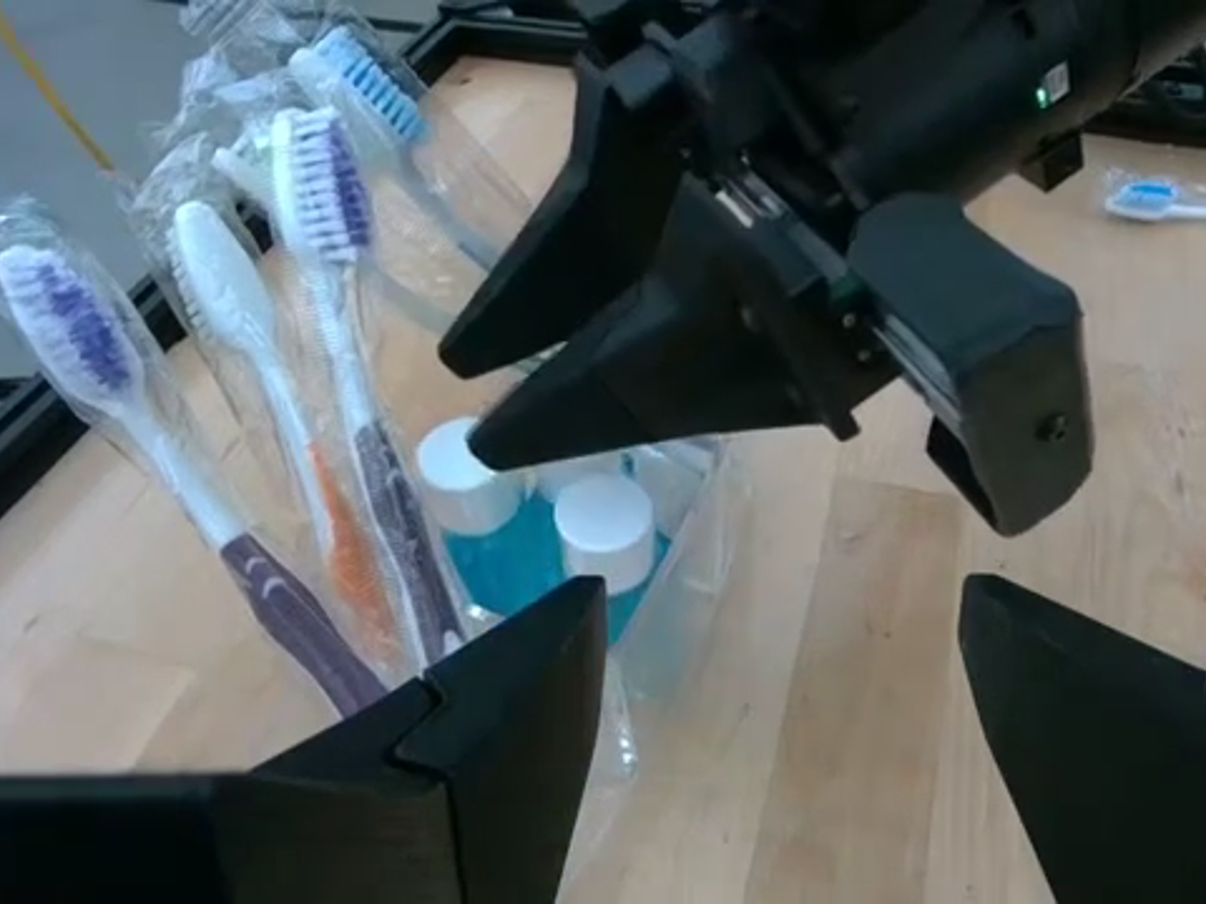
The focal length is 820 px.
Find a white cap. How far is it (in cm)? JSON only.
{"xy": [606, 511], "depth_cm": 18.2}
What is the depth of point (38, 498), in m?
0.305
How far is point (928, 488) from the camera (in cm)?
30.6
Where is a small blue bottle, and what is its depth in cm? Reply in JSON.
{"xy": [493, 518], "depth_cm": 19.7}
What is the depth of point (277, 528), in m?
0.171
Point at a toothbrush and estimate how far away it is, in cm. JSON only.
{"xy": [86, 352], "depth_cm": 14.3}
